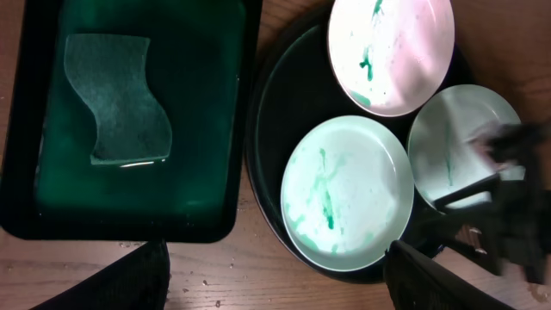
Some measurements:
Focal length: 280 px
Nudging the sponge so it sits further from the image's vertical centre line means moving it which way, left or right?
left
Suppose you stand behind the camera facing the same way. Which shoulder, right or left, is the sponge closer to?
left
